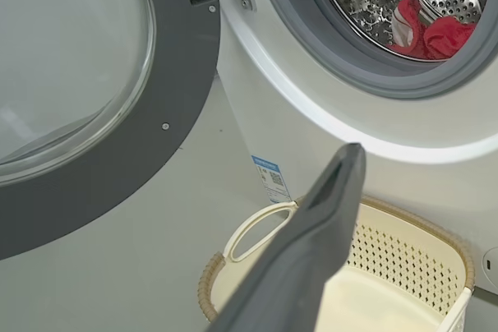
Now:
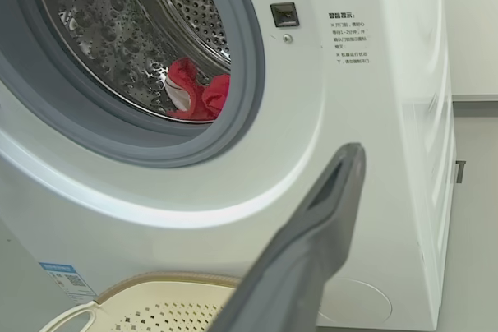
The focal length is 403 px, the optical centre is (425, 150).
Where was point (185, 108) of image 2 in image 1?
[403, 43]
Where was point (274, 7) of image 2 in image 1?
out of view
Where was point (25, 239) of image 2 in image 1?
[245, 134]
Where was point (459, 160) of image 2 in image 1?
out of view
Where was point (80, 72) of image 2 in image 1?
out of view
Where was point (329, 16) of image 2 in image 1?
out of view
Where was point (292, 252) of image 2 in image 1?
on the gripper
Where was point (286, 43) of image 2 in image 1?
out of view
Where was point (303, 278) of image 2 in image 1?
on the gripper
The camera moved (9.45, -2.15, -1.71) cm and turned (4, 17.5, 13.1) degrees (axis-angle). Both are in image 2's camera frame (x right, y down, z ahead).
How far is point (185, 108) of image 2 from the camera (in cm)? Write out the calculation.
In image 1: (403, 43)
Lens distortion: small
With the camera's turn undone = (403, 43) rotated by (-4, -17.5, -13.1) degrees = (253, 89)
Parallax in x = 253 - 185 = 68 px
Pixels from centre = 253 - 425 = -172 px
Depth = (focal length * move right - pixels from centre * move ahead) / parallax = (403 * 9.45 - (-172) * (-1.71)) / 68 = (3808.35 - 294.12) / 68 = 3514.23 / 68 = 51.7 cm
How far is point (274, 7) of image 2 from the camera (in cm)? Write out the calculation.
In image 1: out of view, so can't triangulate
Depth by eye ≈ 32.9 cm
